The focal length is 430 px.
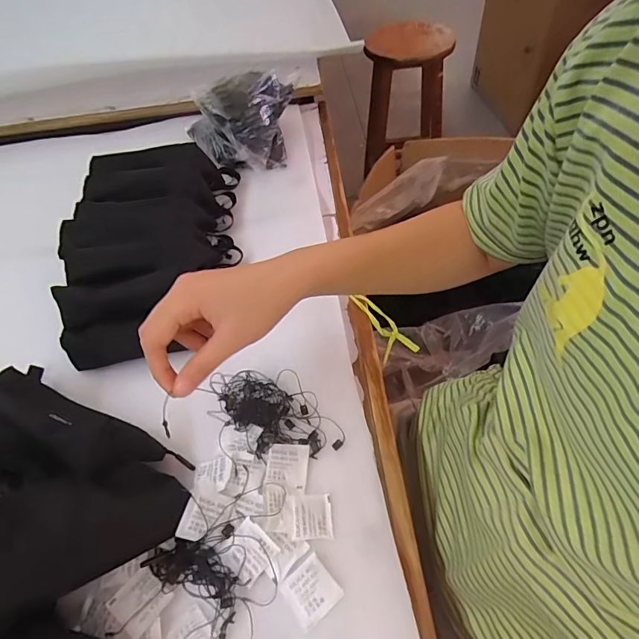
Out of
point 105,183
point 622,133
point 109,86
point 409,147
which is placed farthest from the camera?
point 409,147

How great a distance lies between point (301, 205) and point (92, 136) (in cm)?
46.7

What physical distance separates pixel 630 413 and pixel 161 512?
35.3 cm

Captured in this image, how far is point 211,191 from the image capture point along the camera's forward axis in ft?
2.11

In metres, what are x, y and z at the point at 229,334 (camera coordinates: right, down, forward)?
(-0.064, 0.011, 0.309)

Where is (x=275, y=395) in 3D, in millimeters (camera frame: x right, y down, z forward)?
(-46, 79, 449)

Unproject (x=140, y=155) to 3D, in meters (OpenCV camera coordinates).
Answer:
(-0.257, -0.235, 0.616)

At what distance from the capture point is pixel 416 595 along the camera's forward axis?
0.35 metres

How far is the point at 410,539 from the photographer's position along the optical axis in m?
0.38

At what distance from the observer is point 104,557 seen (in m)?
0.33

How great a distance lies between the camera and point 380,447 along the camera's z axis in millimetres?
426

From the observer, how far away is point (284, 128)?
0.79m

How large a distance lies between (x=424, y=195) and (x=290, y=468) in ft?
2.47

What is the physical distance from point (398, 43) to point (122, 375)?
137.4 cm

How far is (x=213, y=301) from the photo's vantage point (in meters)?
0.30

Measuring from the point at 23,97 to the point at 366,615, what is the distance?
1.06 meters

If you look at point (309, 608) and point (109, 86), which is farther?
point (109, 86)

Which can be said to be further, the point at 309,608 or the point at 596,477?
the point at 309,608

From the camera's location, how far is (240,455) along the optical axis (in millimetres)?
429

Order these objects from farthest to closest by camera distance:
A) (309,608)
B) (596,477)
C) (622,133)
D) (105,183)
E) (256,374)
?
(105,183), (256,374), (309,608), (596,477), (622,133)

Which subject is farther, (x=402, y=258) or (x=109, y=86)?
(x=109, y=86)

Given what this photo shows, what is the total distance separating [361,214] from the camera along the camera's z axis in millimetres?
887

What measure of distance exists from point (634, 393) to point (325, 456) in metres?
0.27
